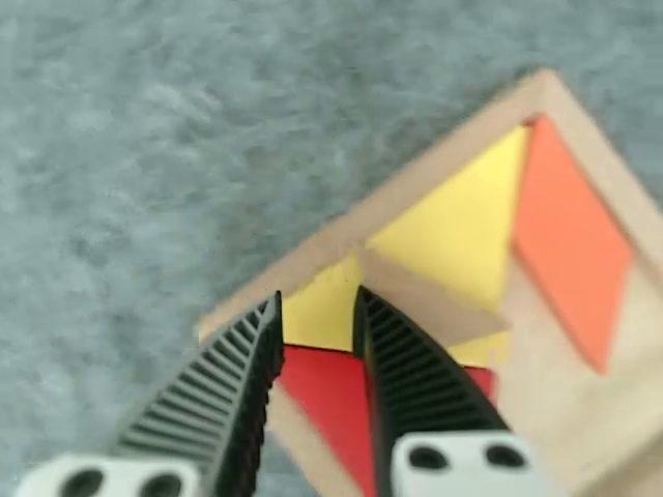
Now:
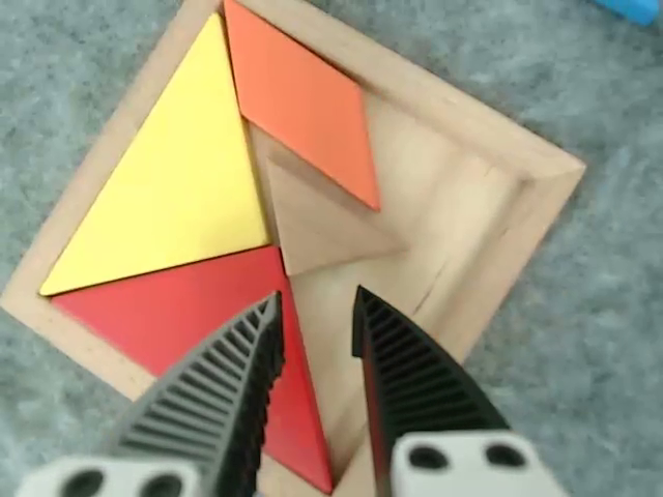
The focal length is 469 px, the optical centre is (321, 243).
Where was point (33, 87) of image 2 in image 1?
[294, 114]
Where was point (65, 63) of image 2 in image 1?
[336, 103]
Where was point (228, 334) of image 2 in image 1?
on the gripper
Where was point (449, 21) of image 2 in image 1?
out of view
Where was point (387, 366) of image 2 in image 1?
on the gripper
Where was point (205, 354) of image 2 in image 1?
on the gripper
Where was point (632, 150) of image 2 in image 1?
out of view
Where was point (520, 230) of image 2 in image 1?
out of view
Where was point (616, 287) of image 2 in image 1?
out of view
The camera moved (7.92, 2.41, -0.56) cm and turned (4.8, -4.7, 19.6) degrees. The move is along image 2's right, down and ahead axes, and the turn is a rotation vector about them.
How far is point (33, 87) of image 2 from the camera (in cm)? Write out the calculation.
Same point in image 1: (294, 114)
Lens distortion: small
With the camera's turn undone = (294, 114) rotated by (-4.8, 4.7, -19.6) degrees = (298, 165)
Shift in x = 298 − 33 = 265 px
Pixels from centre = 298 − 321 = -23 px
Depth = (focal length × move right − pixels from centre × move ahead) / shift = (469 × 7.92 − (-23) × (-0.56)) / 265 = (3714.48 − 12.88) / 265 = 3701.6 / 265 = 14.0 cm
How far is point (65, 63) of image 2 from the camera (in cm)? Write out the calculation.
Same point in image 1: (336, 103)
Lens distortion: small
With the camera's turn undone = (336, 103) rotated by (-4.8, 4.7, -19.6) degrees = (333, 140)
Shift in x = 333 − 65 = 268 px
Pixels from centre = 333 − 321 = 12 px
Depth = (focal length × move right − pixels from centre × move ahead) / shift = (469 × 7.92 − 12 × (-0.56)) / 268 = (3714.48 − (-6.72)) / 268 = 3721.2 / 268 = 13.9 cm
